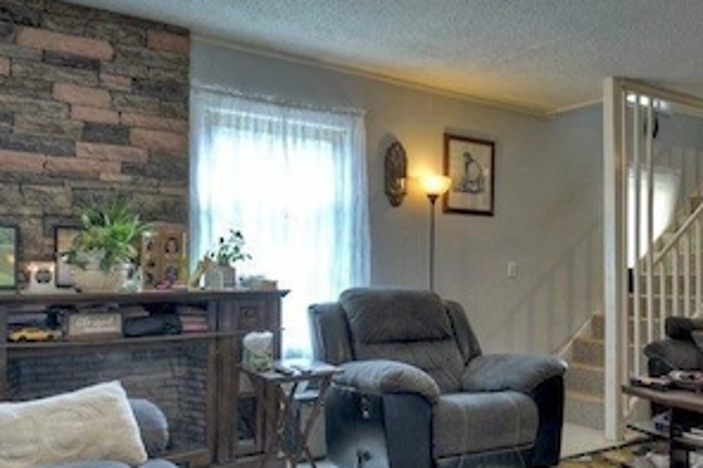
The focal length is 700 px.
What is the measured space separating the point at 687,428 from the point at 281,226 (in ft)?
8.43

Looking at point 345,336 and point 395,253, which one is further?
point 395,253

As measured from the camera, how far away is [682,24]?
3500 mm

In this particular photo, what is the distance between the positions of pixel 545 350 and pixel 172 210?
3.14 m

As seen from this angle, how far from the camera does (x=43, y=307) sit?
11.5 feet

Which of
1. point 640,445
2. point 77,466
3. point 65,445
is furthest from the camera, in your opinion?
point 640,445

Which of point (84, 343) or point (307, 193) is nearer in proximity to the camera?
point (84, 343)

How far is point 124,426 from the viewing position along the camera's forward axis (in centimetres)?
233

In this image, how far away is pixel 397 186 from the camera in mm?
4769

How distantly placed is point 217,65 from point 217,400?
74.5 inches

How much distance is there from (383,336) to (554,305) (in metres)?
2.26

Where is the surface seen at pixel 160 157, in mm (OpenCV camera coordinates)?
(-997, -402, 4068)

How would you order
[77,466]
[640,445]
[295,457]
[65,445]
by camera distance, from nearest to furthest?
[77,466], [65,445], [295,457], [640,445]

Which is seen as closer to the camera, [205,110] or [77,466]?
[77,466]

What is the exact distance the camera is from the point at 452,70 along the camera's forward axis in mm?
4584

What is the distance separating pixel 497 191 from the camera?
5.33 metres

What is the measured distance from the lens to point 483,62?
14.4 feet

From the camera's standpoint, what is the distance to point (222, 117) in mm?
4261

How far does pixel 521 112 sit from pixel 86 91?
10.2ft

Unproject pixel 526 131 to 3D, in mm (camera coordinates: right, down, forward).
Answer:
(1414, -814, 5508)

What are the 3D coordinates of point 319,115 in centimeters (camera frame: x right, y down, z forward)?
(-17, -73, 452)

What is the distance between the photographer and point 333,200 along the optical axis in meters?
4.53

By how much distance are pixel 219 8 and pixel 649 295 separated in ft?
10.9
